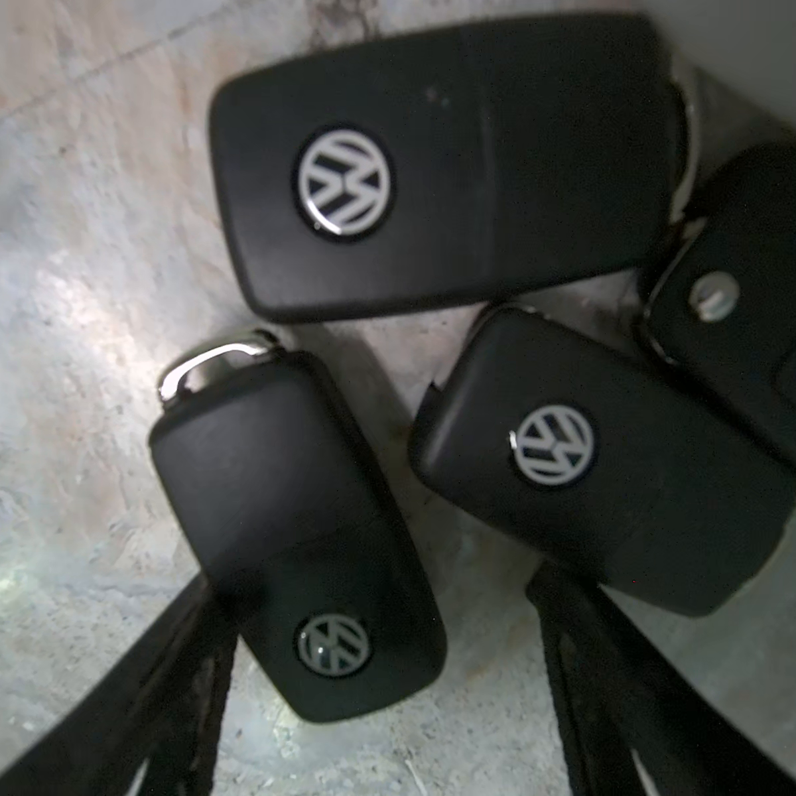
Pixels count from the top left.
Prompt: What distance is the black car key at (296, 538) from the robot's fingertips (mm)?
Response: 36 mm.

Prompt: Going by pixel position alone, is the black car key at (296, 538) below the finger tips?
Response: No.

